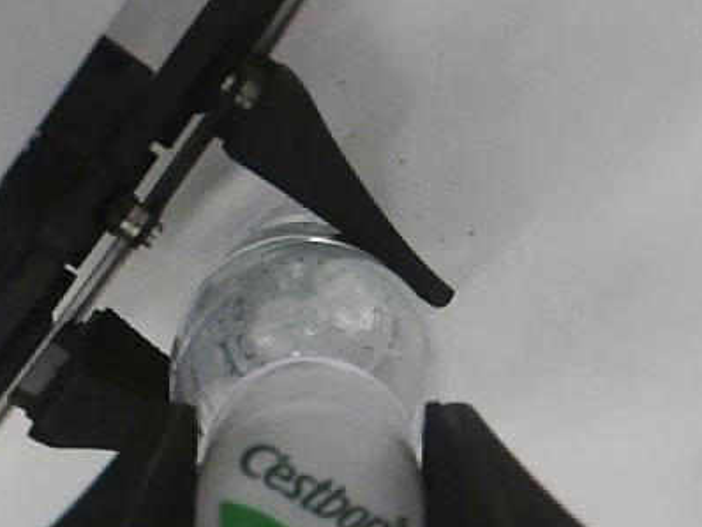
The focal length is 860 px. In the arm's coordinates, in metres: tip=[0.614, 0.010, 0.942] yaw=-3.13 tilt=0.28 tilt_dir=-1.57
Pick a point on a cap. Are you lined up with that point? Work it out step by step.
Cap: pixel (309, 506)
Spot straight below the gripper: (313, 469)
Offset right in the image ≈ -0.001 m
Offset up in the image ≈ -0.001 m
Image right, in the arm's axes = (cos(yaw), sin(yaw)) = (cos(-3.13), sin(-3.13)) = (-1.000, -0.012)
Image up, in the arm's axes = (-sin(yaw), cos(yaw)) = (0.012, -1.000)
Move = offset right * image right + offset up * image up = -0.001 * (-1.000, -0.012) + (-0.001) * (0.012, -1.000) = (0.001, 0.001) m
Goal = tip + move = (0.614, 0.010) + (0.001, 0.001) = (0.615, 0.011) m
Length of the move = sqrt(0.001^2 + 0.001^2) = 0.001 m
Lined up (within 0.02 m)? 0.001 < 0.02, so yes
